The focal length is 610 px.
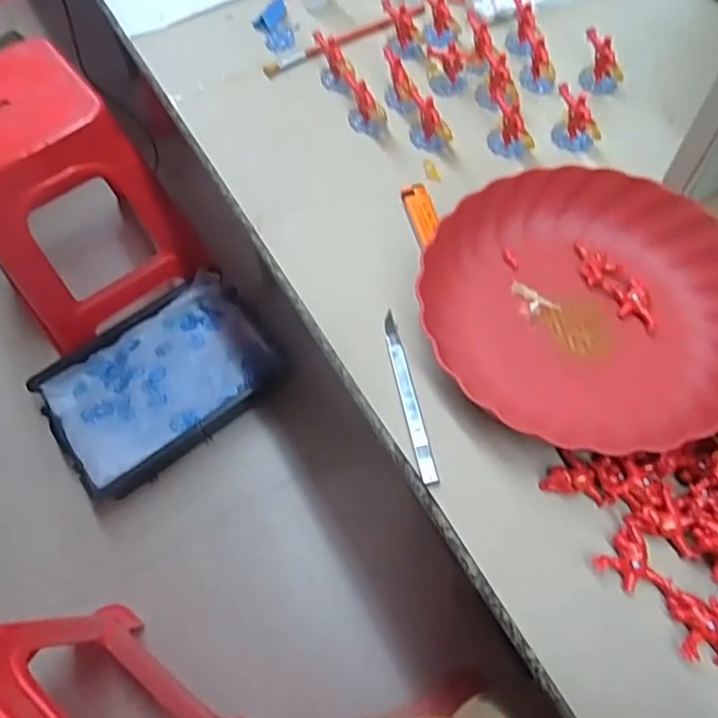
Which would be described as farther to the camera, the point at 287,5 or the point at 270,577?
the point at 270,577

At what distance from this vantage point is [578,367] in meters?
0.467

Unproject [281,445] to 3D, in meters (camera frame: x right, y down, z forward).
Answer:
(-0.154, 0.173, 1.208)

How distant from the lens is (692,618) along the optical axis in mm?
371

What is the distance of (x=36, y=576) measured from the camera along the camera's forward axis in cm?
116.1

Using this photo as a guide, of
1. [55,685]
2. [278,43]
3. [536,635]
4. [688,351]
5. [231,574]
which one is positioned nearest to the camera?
[536,635]

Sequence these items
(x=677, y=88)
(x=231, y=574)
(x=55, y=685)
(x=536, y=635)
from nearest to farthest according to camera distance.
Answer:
1. (x=536, y=635)
2. (x=677, y=88)
3. (x=55, y=685)
4. (x=231, y=574)

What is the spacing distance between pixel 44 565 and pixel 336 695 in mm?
610

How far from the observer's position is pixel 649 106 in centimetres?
61.2

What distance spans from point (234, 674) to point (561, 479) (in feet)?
3.069

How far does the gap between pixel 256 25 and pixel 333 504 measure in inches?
32.27

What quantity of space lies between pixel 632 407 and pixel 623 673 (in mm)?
181

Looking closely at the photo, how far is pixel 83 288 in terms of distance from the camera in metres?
1.496

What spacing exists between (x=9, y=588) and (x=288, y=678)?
56.0cm

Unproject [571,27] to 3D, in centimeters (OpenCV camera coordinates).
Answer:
(24.9, -38.9, 71.0)

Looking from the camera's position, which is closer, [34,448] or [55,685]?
[55,685]

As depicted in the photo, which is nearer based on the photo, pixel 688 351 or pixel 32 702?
pixel 688 351

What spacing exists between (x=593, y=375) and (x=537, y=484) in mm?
102

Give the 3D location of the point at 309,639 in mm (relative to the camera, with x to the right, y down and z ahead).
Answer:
(-91, 513, 1106)

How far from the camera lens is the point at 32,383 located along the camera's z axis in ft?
4.049

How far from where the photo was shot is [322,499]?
117.5 cm

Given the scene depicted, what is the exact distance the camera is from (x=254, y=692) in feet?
3.594

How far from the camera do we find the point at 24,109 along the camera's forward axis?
1.041 metres
